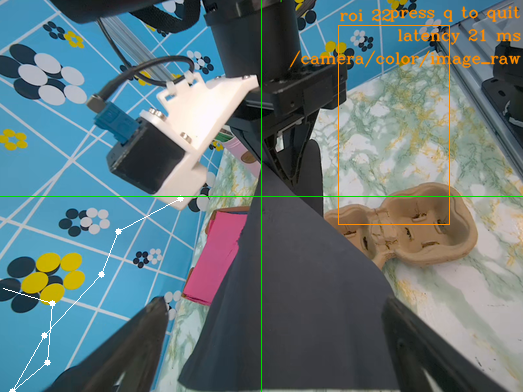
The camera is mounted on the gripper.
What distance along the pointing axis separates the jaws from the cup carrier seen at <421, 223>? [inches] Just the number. 8.6
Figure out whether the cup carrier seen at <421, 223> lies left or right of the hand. right
